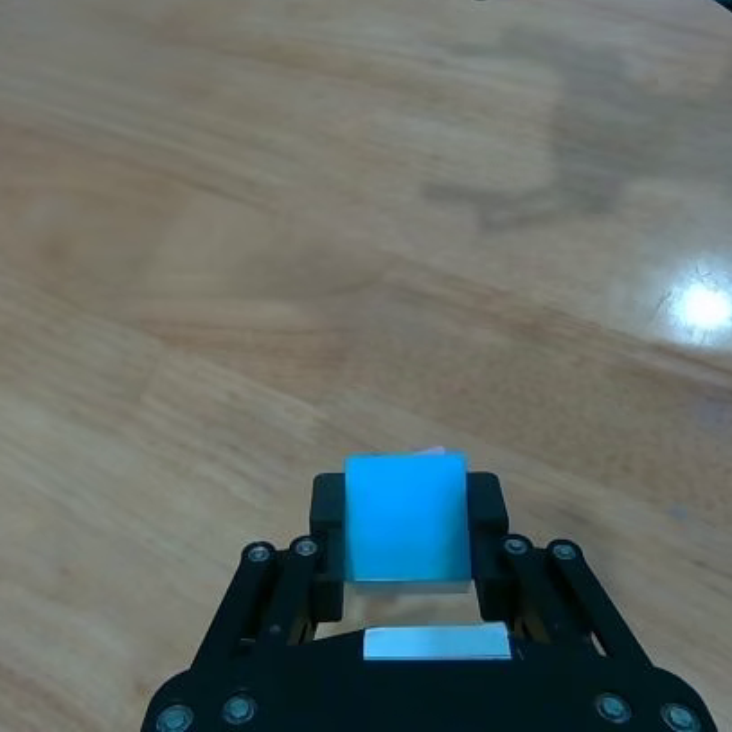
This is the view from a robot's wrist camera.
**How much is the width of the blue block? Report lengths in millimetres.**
28 millimeters

